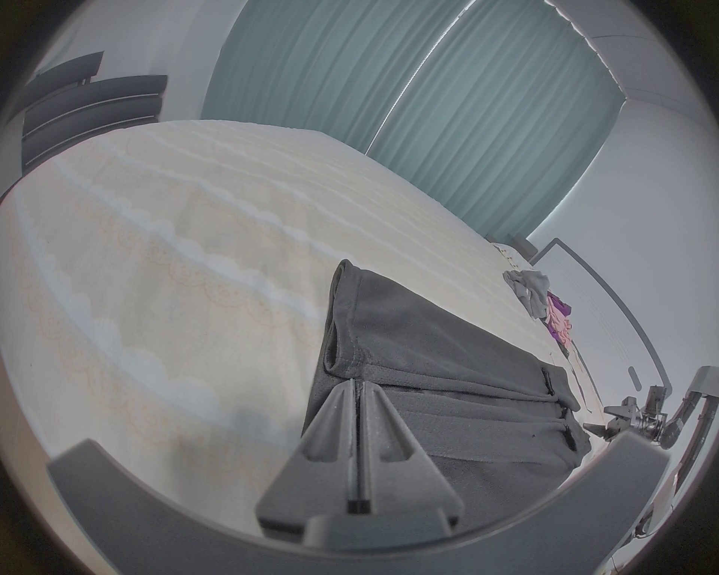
From the lens, the surface at x=307, y=348 is about 110 mm away.
The segment joining the surface at x=307, y=348 and the surface at x=508, y=255 has a length of 1564 mm.
Between the surface at x=508, y=255 and the surface at x=462, y=297, the greater distance from the camera belongs to the surface at x=508, y=255.
The camera sees the surface at x=396, y=356 at a depth of 119 mm.
Between the surface at x=525, y=346 and the surface at x=261, y=324, the one lying at greater depth is the surface at x=525, y=346.
The range from the camera to the surface at x=272, y=146 is 340 mm.
